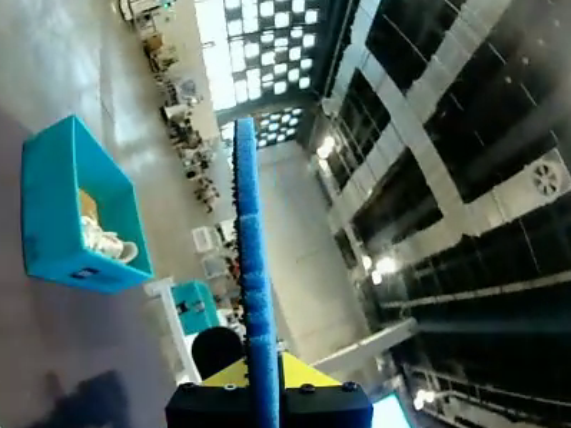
- Please determine whether pixel column 465, row 198 is closer to the camera than pixel column 139, row 244.
A: Yes B: No
- B
- How far does pixel column 139, row 244 sit from pixel column 301, row 82?
A: 490cm B: 259cm C: 1758cm D: 928cm
- D
- Is pixel column 394, row 129 located more distant from the camera compared to pixel column 301, row 82?
A: Yes B: No
- B
- Need the closer of pixel column 384, row 304 and pixel column 162, row 156 to the camera.
A: pixel column 384, row 304 B: pixel column 162, row 156
- B
- What is the distance between the camera and pixel column 454, row 126?
A: 284cm B: 523cm
- B
- Measure the straight-line distance from pixel column 394, row 129 to pixel column 162, row 156.
A: 2420cm B: 1131cm C: 529cm
- C
